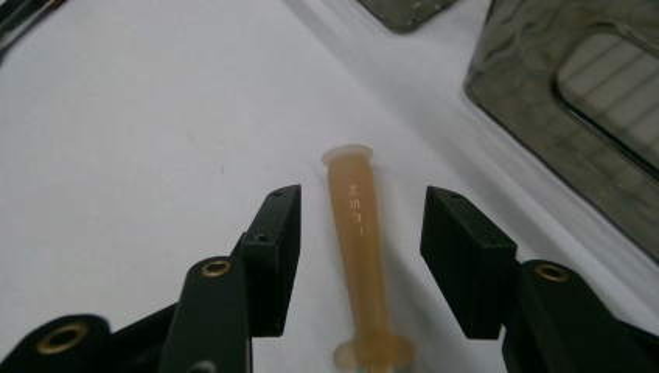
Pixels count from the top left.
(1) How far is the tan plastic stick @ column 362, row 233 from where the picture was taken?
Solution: 5.2 inches
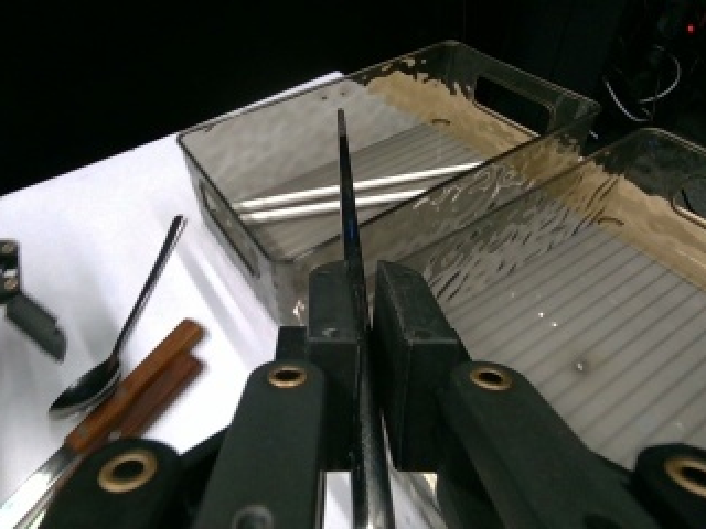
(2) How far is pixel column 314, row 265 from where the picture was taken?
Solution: 10.1 inches
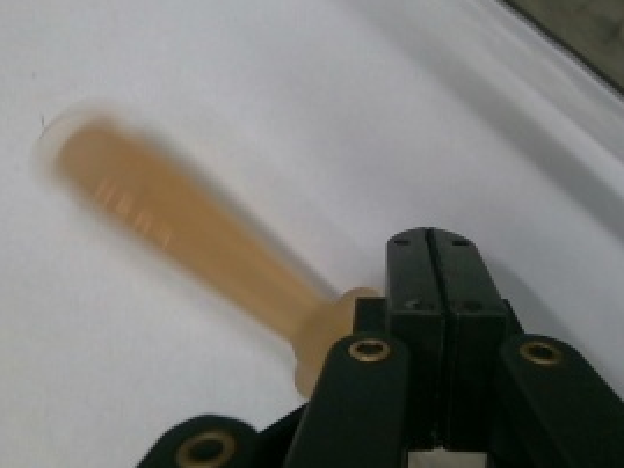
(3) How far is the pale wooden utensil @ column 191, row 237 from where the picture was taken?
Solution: 4.8 inches
